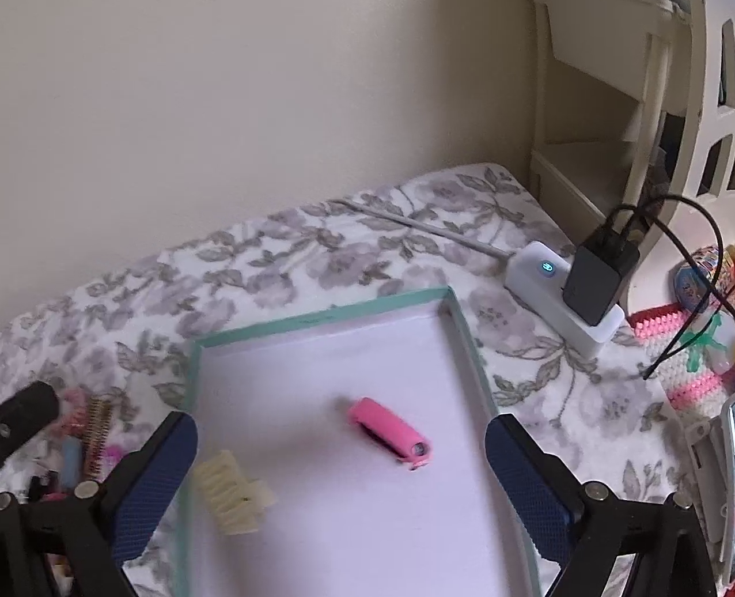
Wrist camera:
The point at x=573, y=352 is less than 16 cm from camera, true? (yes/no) No
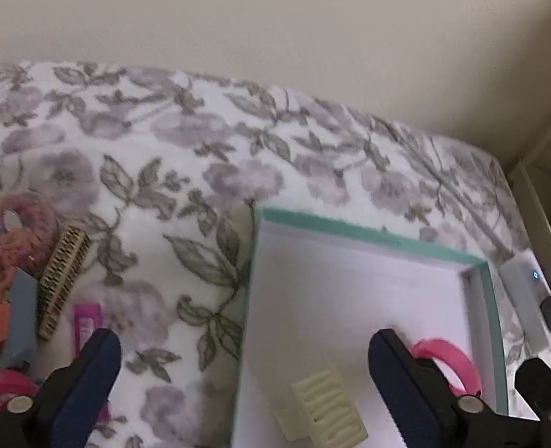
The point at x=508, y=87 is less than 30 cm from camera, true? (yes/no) No
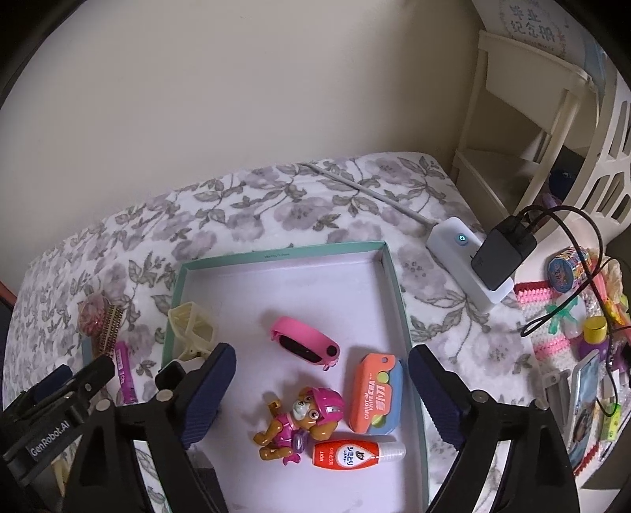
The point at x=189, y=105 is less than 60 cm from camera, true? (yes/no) Yes
